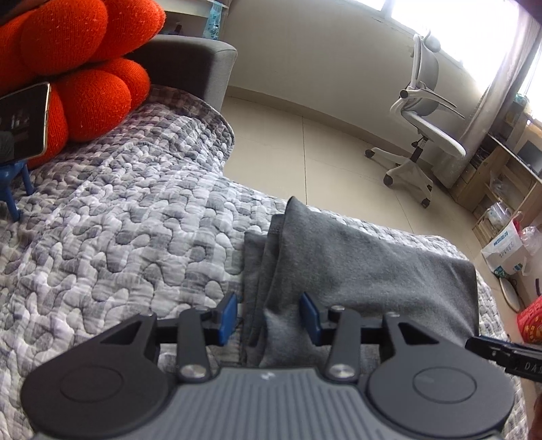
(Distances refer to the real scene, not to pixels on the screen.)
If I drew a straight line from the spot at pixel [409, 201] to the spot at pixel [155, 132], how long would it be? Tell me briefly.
Approximately 147 cm.

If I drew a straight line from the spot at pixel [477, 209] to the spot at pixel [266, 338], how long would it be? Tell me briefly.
Approximately 247 cm.

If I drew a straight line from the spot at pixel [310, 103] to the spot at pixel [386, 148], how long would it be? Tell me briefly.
Approximately 74 cm.

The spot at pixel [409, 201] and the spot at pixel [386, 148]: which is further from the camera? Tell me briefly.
Probably the spot at pixel [386, 148].

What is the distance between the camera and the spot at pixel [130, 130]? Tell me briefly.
32 cm or so.

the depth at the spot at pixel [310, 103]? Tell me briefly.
Depth: 175 cm.

